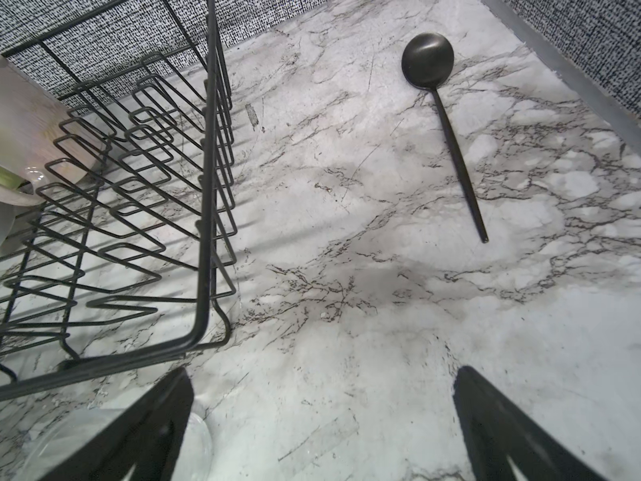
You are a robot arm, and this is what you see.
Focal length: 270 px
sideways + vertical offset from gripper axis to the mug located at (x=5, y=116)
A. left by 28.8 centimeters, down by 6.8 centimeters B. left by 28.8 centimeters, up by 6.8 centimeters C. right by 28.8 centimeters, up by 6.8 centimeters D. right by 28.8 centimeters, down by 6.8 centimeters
B
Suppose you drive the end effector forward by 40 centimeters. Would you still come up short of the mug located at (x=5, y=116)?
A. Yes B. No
B
